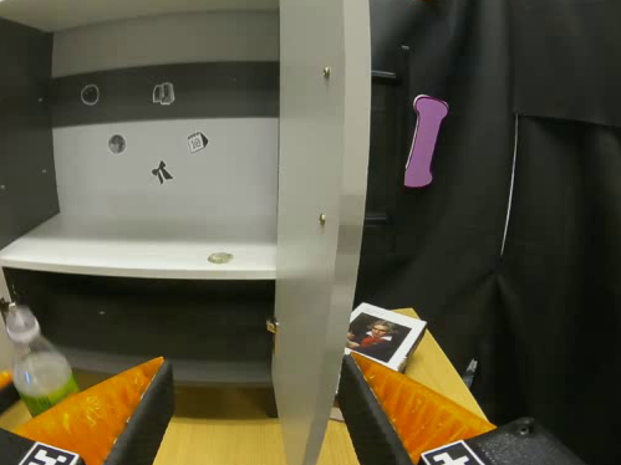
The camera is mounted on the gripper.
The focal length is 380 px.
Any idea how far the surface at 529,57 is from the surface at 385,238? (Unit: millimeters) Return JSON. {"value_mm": 913}
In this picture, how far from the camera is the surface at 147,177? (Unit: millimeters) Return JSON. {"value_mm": 662}
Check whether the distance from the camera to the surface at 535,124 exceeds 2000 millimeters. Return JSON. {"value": false}
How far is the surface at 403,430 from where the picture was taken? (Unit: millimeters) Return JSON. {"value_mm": 95}
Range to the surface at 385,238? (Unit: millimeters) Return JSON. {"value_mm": 1163}
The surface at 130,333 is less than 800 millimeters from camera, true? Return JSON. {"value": true}
